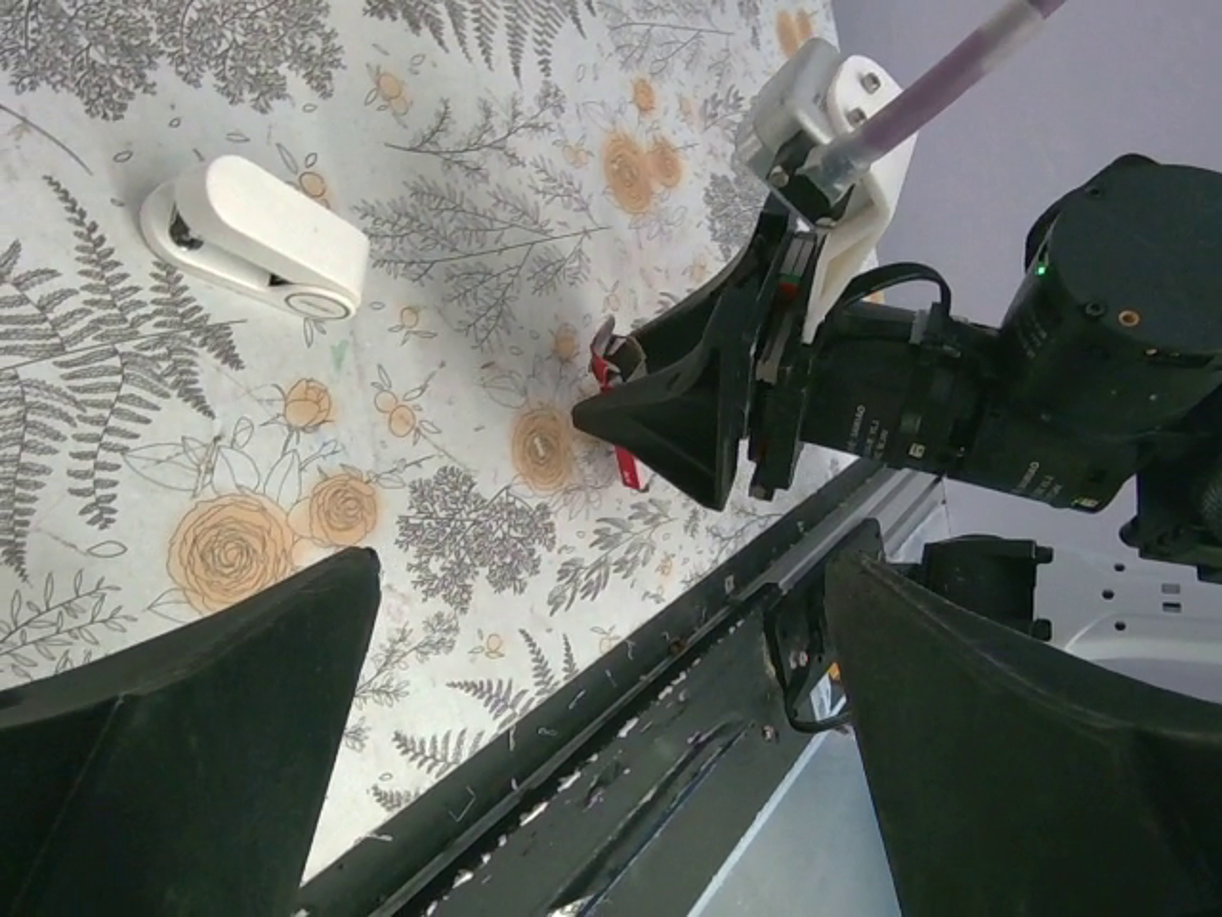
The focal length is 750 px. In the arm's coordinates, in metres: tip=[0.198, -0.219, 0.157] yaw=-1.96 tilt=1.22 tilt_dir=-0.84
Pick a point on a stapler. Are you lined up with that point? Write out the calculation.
Stapler: at (226, 220)
Spot straight below the gripper: (258, 562)
Gap right in the image ~ -0.034 m
Gap up in the image ~ 0.094 m
Image right, in the arm's axes = (cos(yaw), sin(yaw)) = (cos(-1.96), sin(-1.96)) = (-0.379, -0.925)
Image up, in the arm's axes = (-sin(yaw), cos(yaw)) = (0.925, -0.379)
Move = gap right * image right + gap up * image up = -0.034 * (-0.379, -0.925) + 0.094 * (0.925, -0.379) = (0.100, -0.004) m
New position = tip + move = (0.198, -0.219) + (0.100, -0.004) = (0.298, -0.223) m
Distance to move = sqrt(0.100**2 + (-0.004)**2) = 0.100 m
Lined up (within 0.02 m)? 0.100 >= 0.02, so no
